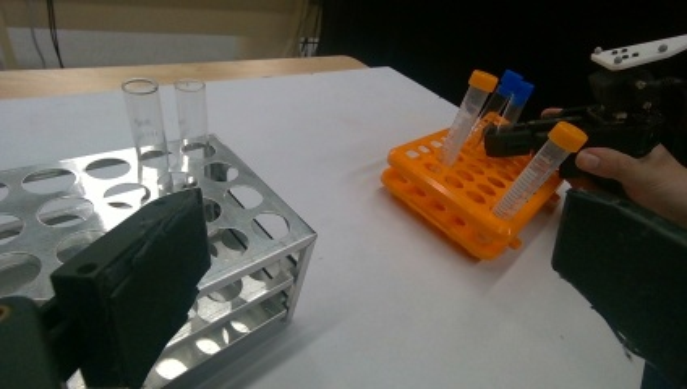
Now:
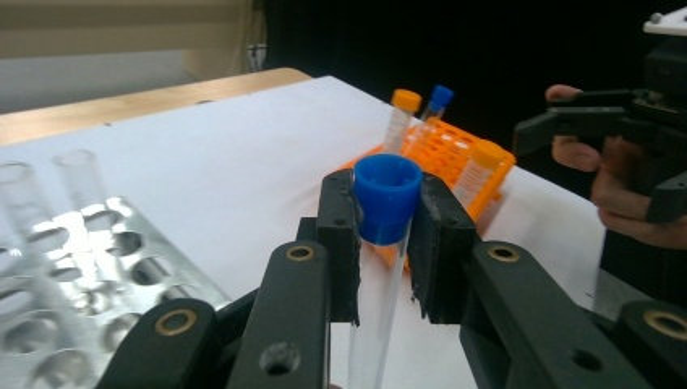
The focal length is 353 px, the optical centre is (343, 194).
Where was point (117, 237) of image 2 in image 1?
[212, 166]
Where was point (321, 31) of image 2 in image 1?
[375, 28]
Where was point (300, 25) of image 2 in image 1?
[355, 20]
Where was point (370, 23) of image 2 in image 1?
[425, 23]
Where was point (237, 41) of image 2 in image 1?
[290, 32]
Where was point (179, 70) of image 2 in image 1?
[231, 57]
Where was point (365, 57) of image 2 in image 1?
[416, 57]
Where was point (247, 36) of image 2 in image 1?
[300, 29]
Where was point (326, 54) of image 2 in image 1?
[377, 51]
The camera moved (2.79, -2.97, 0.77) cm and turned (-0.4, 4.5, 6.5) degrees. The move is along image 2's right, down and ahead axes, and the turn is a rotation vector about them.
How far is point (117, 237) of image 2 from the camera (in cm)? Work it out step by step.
Same point in image 1: (212, 166)
Lens distortion: small
Corrected for the turn = (212, 166) rotated by (0.4, -4.5, -6.5) degrees = (177, 180)
Disparity in x = 177 - 117 = 60 px
Pixels from centre = 177 - 343 = -166 px
Depth = (focal length × move right - pixels from centre × move ahead) / disparity = (353 × 2.79 - (-166) × 0.77) / 60 = (984.87 - (-127.82)) / 60 = 1112.69 / 60 = 18.5 cm
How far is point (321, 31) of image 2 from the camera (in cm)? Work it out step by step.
Same point in image 1: (375, 28)
Lens distortion: small
Corrected for the turn = (375, 28) rotated by (0.4, -4.5, -6.5) degrees = (328, 24)
Disparity in x = 328 - 321 = 7 px, too small to triangulate
Estimated depth ≈ 141.1 cm
